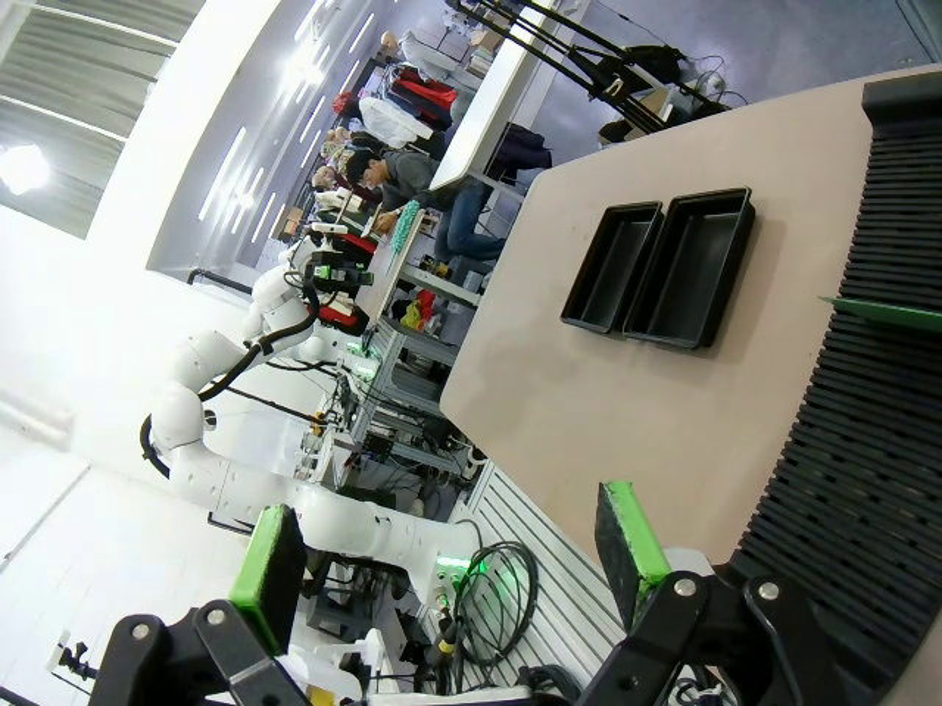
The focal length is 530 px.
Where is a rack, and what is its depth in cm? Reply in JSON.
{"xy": [869, 471], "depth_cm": 29.7}
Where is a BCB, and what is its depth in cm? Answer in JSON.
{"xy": [883, 312], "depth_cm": 29.9}
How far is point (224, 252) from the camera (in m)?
6.21
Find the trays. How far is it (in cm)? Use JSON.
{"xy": [611, 265], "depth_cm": 75.1}
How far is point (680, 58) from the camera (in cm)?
244.3
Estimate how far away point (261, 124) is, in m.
5.09
